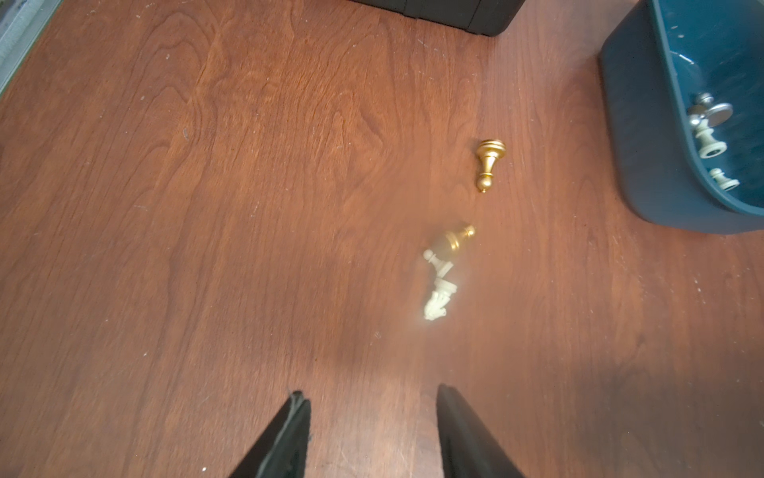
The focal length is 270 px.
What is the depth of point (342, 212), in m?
0.221
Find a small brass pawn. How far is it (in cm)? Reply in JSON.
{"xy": [492, 150], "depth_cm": 24.5}
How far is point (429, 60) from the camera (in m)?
0.277
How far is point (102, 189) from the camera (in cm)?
19.8
